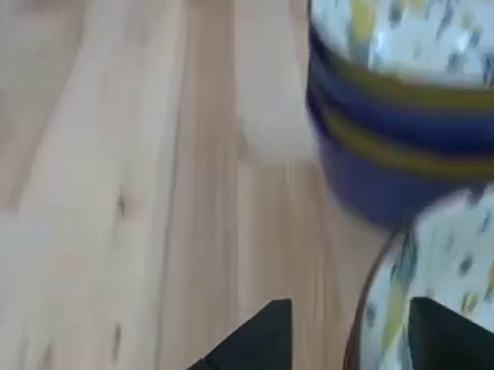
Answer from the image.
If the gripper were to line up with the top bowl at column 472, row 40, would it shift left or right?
Right, no doubt.
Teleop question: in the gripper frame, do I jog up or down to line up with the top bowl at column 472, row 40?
Go up.
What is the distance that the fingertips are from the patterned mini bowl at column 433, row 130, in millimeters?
About 97 millimeters straight-line.
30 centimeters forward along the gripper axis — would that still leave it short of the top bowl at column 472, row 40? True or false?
false
